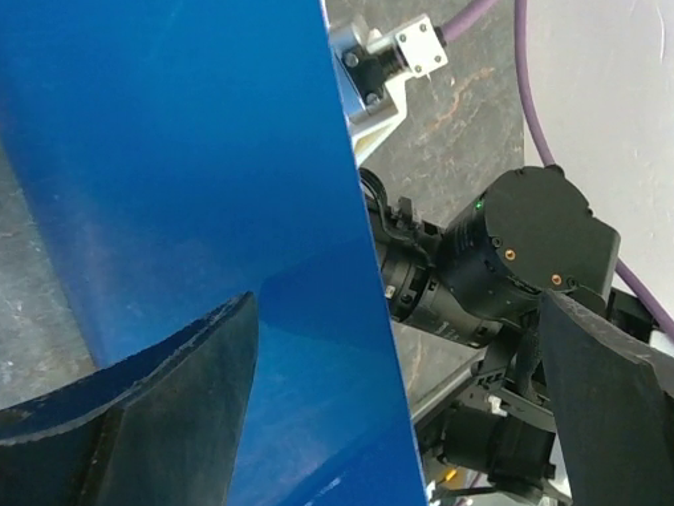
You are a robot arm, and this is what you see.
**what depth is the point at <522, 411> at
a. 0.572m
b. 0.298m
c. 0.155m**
b.

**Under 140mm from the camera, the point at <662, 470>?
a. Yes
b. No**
a.

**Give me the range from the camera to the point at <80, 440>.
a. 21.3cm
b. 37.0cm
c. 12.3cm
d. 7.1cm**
d.

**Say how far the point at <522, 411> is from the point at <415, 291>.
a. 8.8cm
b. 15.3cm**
a.

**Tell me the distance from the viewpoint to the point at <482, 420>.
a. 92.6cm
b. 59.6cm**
b.

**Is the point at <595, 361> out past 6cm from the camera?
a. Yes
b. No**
a.

